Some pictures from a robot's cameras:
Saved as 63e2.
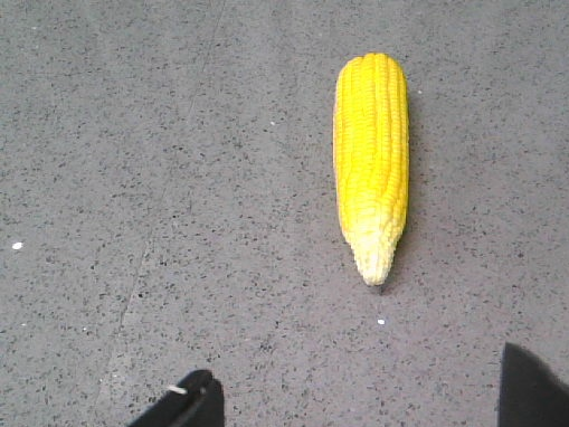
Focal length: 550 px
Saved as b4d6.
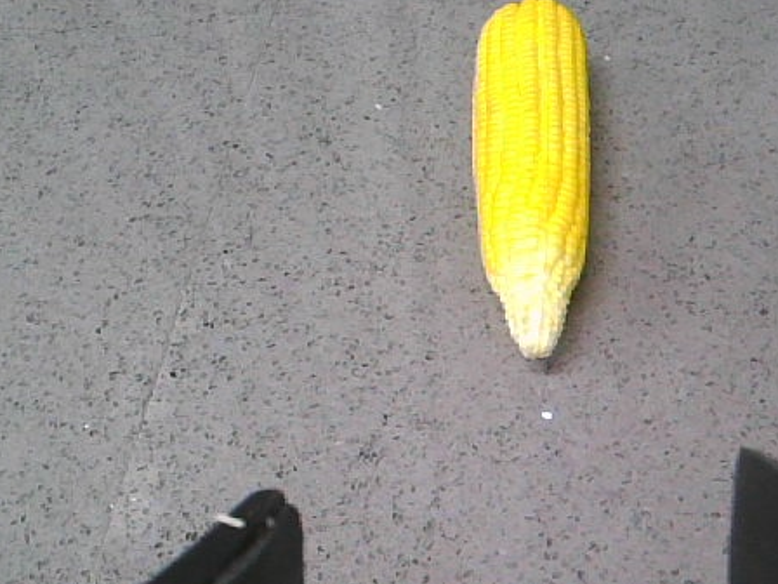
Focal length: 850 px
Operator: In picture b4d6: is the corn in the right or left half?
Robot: Right.
